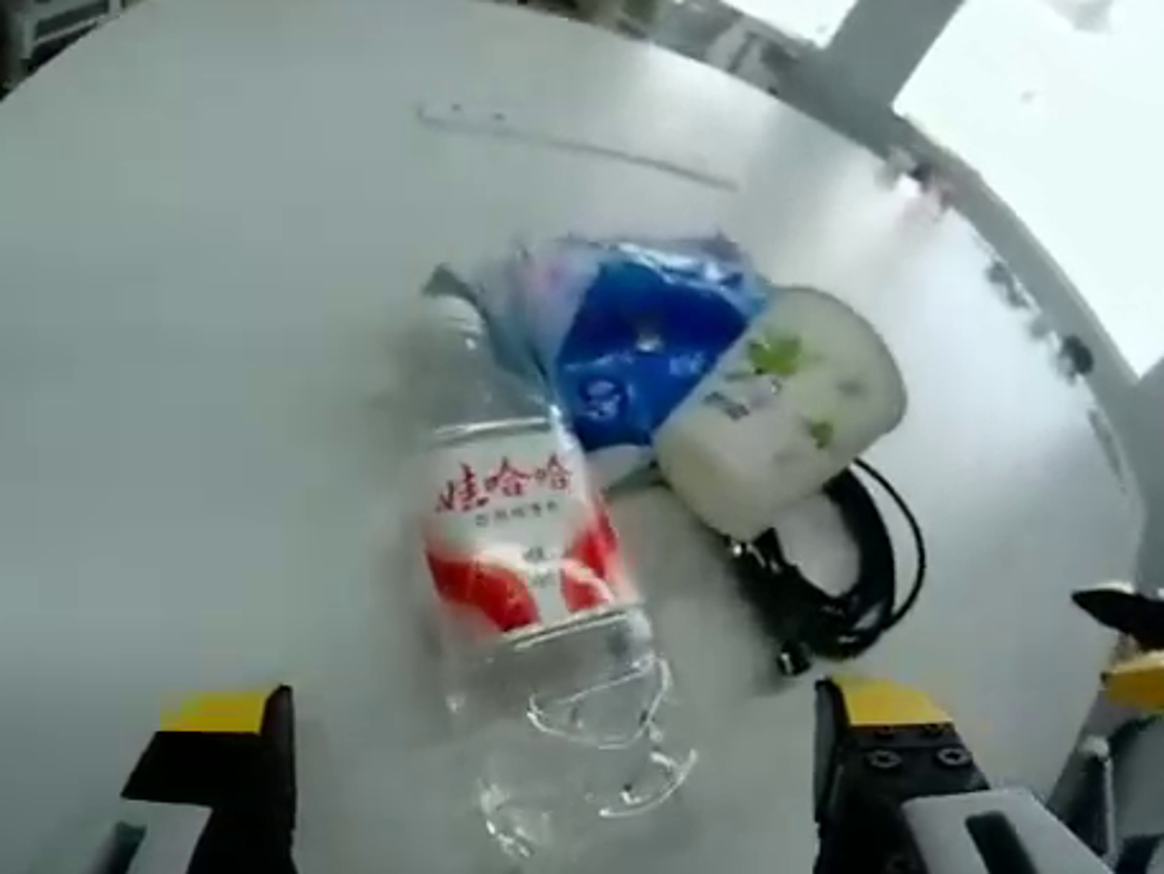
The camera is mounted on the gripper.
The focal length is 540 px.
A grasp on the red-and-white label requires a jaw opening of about 1.7 inches.
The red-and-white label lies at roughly 4.7 inches from the camera.
